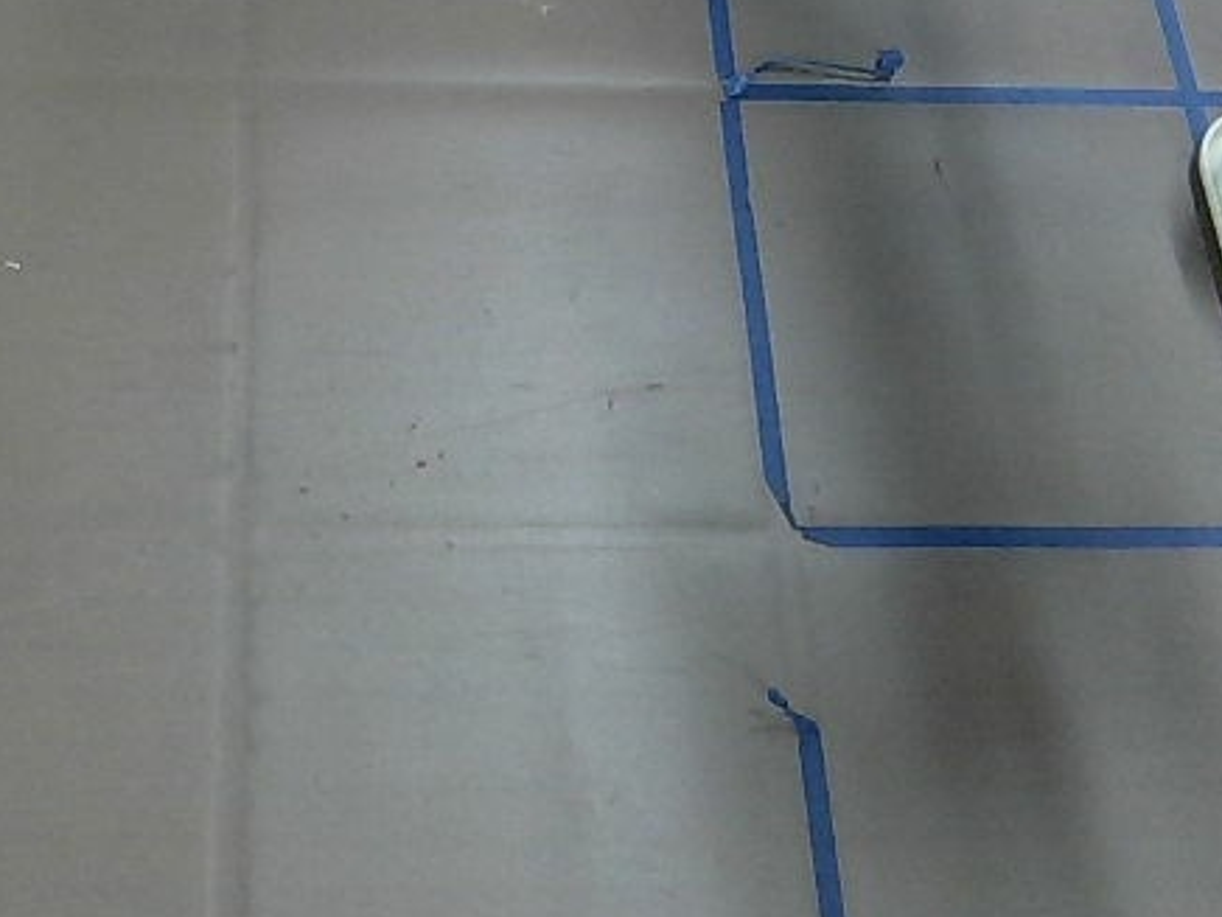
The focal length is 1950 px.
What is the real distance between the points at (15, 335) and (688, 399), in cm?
31.1
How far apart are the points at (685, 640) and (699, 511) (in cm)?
6.1
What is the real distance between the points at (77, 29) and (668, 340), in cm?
33.4
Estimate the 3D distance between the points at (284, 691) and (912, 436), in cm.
31.1
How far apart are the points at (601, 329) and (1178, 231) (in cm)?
29.2
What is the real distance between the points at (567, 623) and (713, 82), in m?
0.300
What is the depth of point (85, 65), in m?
0.975
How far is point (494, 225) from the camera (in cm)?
93.8
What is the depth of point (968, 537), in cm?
86.9
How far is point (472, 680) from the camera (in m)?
0.826
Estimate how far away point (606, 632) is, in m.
0.841
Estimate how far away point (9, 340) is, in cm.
89.9
